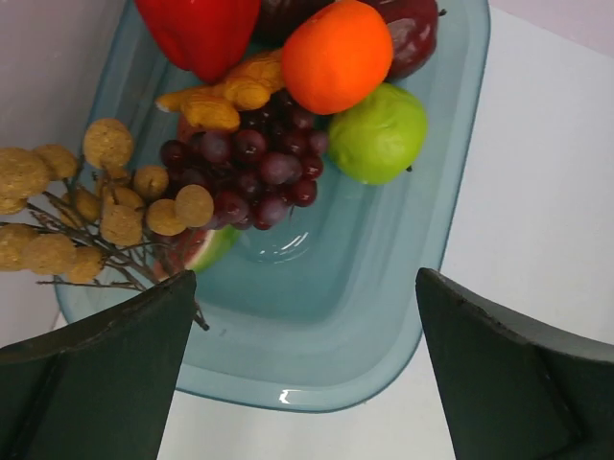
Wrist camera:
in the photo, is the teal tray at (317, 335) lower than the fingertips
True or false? true
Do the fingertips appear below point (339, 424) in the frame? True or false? false
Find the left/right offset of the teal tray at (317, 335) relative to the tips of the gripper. right by 0.4 inches
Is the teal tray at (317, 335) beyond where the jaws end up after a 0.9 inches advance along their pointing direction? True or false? true
